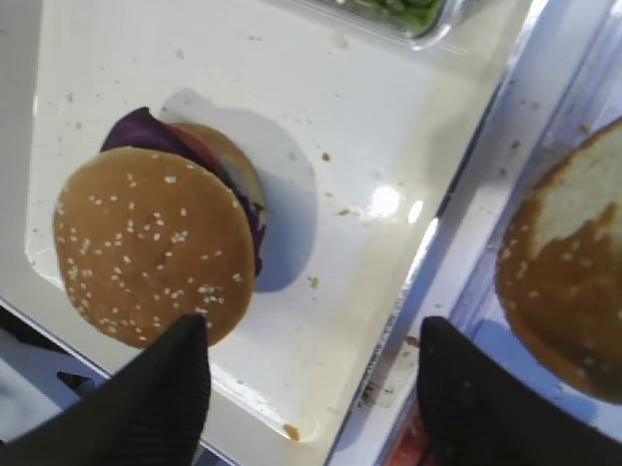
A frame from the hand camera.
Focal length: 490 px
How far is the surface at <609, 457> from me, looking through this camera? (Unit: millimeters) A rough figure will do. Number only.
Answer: 64
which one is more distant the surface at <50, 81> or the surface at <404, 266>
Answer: surface at <50, 81>
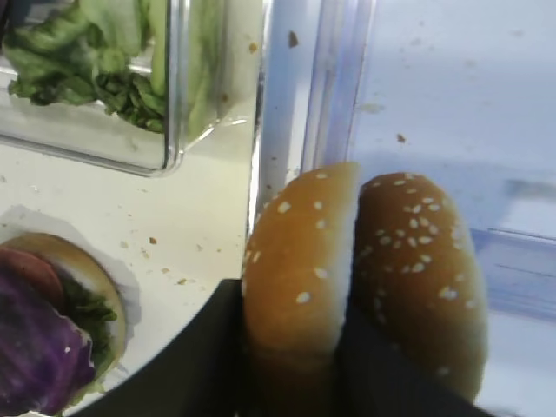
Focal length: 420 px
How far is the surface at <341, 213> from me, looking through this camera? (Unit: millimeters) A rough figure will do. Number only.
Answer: 92
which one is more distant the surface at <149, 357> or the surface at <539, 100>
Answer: surface at <149, 357>
